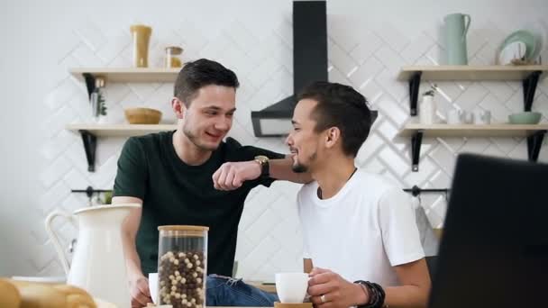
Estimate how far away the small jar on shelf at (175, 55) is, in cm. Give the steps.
Edges: (174, 46), (174, 68)
Actual span ≈ 12.3 cm
Span in pixels = 68 − 46 = 22 px
Focal length ≈ 600 px
Depth = focal length × actual span / span in pixels = 600 × 12.3 / 22 = 335.5 cm
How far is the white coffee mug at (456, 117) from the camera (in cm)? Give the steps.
Edges: (447, 117), (463, 117)
Actual span ≈ 8.7 cm
Span in pixels = 463 − 447 = 16 px
Depth = focal length × actual span / span in pixels = 600 × 8.7 / 16 = 326.2 cm
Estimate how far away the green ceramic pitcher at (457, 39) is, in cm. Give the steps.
Edges: (457, 12), (457, 65)
Actual span ≈ 28.6 cm
Span in pixels = 65 − 12 = 53 px
Depth = focal length × actual span / span in pixels = 600 × 28.6 / 53 = 323.8 cm
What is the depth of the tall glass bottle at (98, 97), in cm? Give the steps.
Edges: (96, 78), (100, 122)
Actual span ≈ 24.7 cm
Span in pixels = √((100 − 96)² + (122 − 78)²) = 44 px
Depth = focal length × actual span / span in pixels = 600 × 24.7 / 44 = 336.8 cm
